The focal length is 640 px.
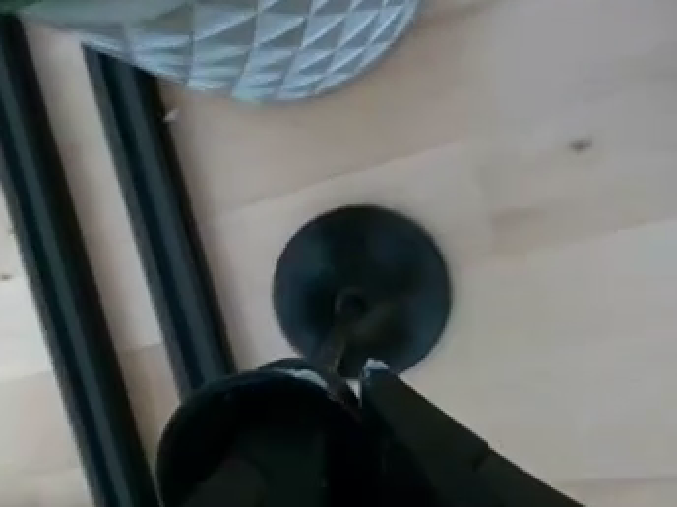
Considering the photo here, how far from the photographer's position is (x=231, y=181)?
25.4cm

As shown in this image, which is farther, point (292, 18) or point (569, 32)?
point (569, 32)

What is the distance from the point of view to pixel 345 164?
0.798 feet

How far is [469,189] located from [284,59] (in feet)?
0.302

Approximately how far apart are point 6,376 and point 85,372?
4.9 centimetres

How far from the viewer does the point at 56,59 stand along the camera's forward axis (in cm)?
26.5

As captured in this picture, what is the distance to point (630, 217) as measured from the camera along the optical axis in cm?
22.5

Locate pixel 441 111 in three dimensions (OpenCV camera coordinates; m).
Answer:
(0.036, -0.051, 0.235)

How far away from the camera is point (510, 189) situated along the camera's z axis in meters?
0.232

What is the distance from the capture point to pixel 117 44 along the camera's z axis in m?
0.153

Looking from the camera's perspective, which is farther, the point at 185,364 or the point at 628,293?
the point at 185,364

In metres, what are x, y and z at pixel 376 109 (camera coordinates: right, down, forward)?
(0.013, -0.053, 0.239)

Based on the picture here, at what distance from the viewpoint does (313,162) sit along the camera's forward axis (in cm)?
24.6

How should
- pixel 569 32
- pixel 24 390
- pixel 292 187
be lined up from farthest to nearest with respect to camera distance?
pixel 24 390 > pixel 292 187 > pixel 569 32

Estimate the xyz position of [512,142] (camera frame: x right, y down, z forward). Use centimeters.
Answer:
(6.0, -3.8, 23.1)

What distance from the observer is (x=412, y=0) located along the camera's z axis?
0.658 feet

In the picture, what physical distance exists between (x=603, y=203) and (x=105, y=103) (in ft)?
0.619

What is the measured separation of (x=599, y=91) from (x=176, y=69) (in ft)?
0.461

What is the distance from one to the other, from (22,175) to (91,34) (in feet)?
0.445

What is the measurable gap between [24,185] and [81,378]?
0.085 meters

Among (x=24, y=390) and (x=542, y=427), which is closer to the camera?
(x=542, y=427)

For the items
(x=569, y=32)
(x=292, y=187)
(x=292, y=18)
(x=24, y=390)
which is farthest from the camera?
(x=24, y=390)

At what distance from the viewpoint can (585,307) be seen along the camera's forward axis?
23.1 centimetres
